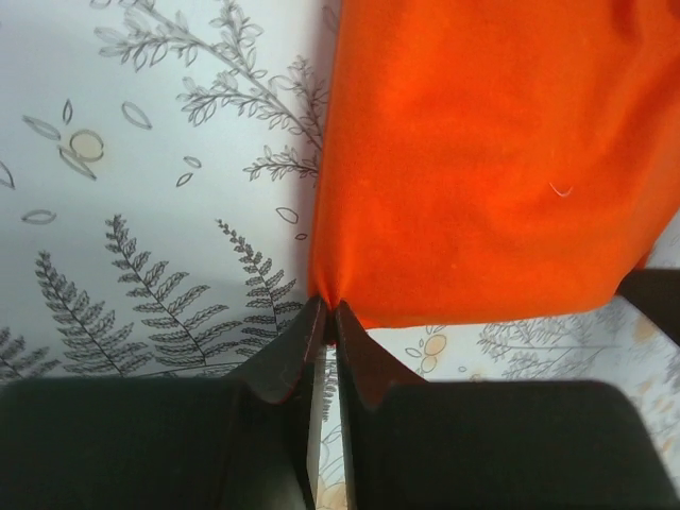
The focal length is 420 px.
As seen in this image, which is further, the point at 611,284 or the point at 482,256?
the point at 611,284

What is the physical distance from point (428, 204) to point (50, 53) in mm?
121

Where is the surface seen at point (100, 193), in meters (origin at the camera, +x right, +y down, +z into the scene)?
(-0.060, -0.017, 0.108)

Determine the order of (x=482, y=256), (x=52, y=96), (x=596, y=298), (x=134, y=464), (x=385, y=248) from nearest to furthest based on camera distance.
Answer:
(x=134, y=464), (x=52, y=96), (x=385, y=248), (x=482, y=256), (x=596, y=298)

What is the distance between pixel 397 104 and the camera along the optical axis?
13.6 cm

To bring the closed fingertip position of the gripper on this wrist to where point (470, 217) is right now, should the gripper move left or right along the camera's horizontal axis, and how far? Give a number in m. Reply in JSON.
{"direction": "right", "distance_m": 0.056}

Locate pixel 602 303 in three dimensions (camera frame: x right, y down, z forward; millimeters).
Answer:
(151, 25, 229)

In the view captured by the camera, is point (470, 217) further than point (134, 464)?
Yes

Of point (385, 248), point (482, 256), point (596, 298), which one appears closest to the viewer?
point (385, 248)

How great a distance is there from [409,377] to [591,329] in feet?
0.765

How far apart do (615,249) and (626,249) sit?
1.0 centimetres

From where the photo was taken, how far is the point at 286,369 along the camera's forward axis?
85 millimetres

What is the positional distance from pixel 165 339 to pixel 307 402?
5.5cm

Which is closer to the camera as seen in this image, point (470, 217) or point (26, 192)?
point (26, 192)

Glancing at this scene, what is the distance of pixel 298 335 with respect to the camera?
10.6cm

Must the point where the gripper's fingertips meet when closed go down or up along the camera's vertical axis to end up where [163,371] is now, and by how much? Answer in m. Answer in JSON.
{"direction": "down", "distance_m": 0.018}

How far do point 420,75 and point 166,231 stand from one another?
95mm

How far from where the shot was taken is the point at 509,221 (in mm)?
173

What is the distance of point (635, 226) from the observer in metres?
0.213

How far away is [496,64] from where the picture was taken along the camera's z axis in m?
0.149

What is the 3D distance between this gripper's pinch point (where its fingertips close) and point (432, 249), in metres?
0.048

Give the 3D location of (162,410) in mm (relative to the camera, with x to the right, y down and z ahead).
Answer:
(-13, 12, 32)

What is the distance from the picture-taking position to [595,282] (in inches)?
8.52

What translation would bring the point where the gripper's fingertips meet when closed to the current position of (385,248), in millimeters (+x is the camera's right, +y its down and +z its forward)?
(21, -22, 5)

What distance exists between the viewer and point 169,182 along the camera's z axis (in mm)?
115

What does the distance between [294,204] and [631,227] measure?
182mm

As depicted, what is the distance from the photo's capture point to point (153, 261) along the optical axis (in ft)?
0.393
